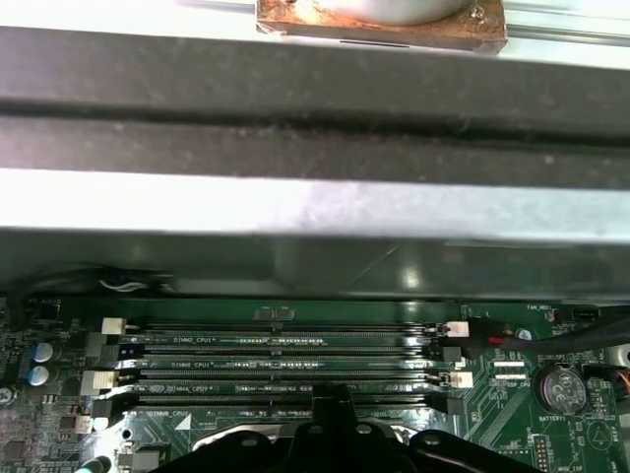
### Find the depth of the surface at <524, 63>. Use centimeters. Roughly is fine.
4 centimeters

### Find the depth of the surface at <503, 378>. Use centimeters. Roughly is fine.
18 centimeters

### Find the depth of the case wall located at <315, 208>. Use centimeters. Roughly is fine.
3 centimeters

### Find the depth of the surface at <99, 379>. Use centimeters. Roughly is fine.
15 centimeters

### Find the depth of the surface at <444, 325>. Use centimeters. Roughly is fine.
17 centimeters

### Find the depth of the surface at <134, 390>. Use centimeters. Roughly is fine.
16 centimeters

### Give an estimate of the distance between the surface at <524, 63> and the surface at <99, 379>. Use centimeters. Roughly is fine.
16 centimeters

